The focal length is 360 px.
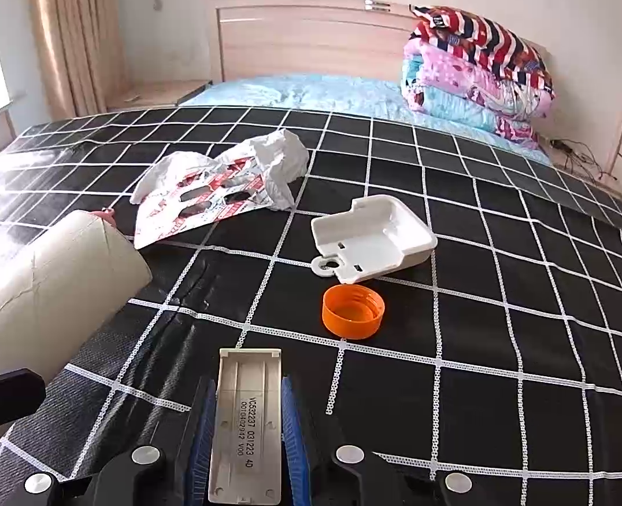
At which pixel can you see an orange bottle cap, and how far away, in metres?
(351, 310), 0.176 metres

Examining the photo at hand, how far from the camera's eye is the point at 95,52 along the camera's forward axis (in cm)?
139.3

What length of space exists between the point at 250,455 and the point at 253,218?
16.4 centimetres

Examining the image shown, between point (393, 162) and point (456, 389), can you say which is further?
point (393, 162)

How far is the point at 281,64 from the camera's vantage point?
1746 millimetres

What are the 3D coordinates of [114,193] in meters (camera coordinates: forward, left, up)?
(0.263, 0.161, 0.055)

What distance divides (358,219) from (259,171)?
73 millimetres

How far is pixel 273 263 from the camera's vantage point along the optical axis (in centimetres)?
20.5

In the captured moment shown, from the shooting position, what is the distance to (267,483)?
97mm

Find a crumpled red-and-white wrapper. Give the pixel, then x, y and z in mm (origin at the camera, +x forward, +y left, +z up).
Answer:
[220,186], at (227, 58, 45)

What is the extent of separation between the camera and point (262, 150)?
0.258m

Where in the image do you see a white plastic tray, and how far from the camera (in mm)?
[373, 238], 218 mm

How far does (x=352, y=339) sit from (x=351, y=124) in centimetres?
28.3

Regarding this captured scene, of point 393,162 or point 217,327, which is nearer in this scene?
point 217,327

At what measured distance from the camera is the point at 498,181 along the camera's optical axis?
1.005 feet

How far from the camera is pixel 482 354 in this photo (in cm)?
16.4

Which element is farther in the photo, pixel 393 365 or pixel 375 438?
pixel 393 365

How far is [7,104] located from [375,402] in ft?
5.926

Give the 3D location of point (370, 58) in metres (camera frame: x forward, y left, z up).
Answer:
(1.649, -0.342, 1.020)

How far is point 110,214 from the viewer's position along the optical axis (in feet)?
0.699

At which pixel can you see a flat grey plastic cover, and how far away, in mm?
(247,429), 108 mm
